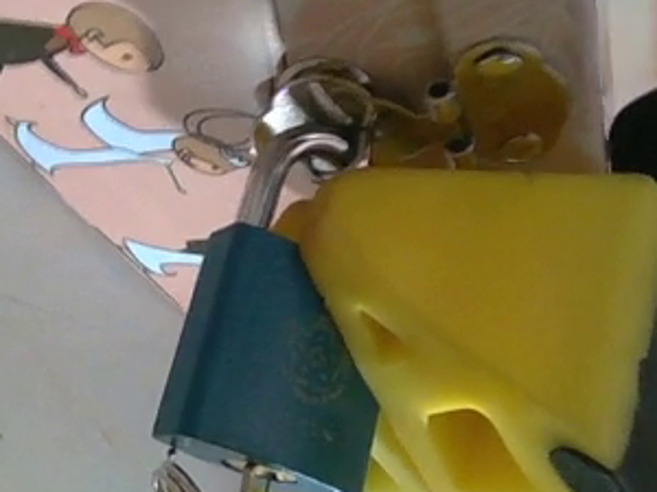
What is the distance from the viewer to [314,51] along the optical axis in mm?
99

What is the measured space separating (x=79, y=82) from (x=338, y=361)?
0.051m

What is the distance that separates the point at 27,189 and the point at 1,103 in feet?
0.066

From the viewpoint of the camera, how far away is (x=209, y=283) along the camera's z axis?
0.092 m

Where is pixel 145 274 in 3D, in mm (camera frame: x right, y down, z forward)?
(-36, 6, 166)

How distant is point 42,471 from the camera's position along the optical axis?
13.4cm

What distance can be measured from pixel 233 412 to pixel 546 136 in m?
0.052

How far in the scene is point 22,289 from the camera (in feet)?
0.433

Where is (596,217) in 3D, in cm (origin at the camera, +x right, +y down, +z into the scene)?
(2.8, -0.3, 9.6)

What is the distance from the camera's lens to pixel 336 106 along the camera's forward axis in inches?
4.16

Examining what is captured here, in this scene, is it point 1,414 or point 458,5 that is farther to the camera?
point 1,414

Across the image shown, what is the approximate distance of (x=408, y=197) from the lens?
0.326ft

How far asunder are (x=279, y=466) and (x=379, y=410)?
15mm

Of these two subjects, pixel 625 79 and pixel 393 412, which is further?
pixel 625 79

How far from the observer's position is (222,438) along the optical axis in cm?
8.5

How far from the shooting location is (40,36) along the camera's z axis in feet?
0.337

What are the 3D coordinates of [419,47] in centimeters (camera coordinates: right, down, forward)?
(1.0, -2.2, 9.8)

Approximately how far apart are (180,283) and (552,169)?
8.0 centimetres

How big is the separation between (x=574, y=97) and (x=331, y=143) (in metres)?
0.029

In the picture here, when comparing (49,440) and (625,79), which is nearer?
(49,440)

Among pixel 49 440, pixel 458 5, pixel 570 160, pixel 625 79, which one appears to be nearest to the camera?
pixel 458 5

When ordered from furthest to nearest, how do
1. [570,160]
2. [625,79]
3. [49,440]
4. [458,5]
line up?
[625,79] > [49,440] > [570,160] > [458,5]

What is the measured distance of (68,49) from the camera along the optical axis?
105 millimetres
